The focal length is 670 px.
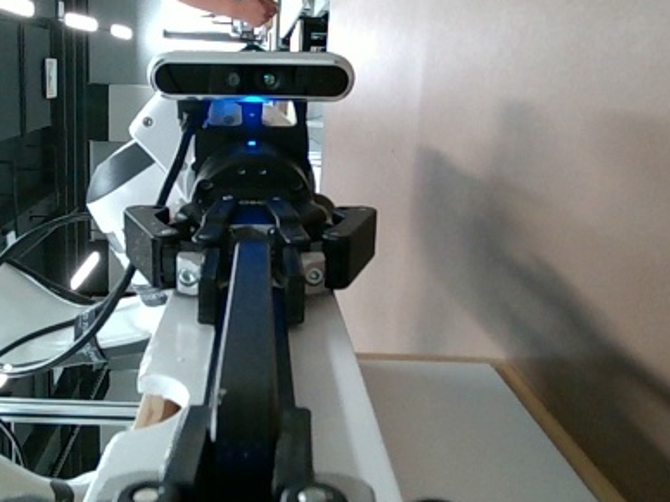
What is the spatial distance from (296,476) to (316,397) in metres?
0.087

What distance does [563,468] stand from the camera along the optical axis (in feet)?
0.985

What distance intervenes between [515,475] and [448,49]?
1.168ft

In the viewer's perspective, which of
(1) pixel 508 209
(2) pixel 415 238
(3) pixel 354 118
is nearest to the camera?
(1) pixel 508 209

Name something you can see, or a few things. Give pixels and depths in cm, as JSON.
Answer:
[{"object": "handle", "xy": [249, 338], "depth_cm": 17.6}]

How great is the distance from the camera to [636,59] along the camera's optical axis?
0.281 m

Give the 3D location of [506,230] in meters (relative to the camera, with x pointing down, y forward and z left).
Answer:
(-0.013, 0.416, -0.104)

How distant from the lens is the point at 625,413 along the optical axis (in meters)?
0.288

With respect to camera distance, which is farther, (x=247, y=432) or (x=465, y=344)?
(x=465, y=344)

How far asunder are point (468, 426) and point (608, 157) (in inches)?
5.52

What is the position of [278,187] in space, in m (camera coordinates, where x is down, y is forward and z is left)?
(-0.033, 0.341, 0.029)

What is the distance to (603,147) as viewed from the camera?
307mm

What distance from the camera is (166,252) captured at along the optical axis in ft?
0.969

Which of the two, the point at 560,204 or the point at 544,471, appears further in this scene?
the point at 560,204

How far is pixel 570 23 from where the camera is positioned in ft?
1.104

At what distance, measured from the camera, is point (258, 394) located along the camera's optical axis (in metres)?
0.150

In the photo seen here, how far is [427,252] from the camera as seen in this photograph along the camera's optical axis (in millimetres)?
583

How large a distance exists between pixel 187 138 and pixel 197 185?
37 mm
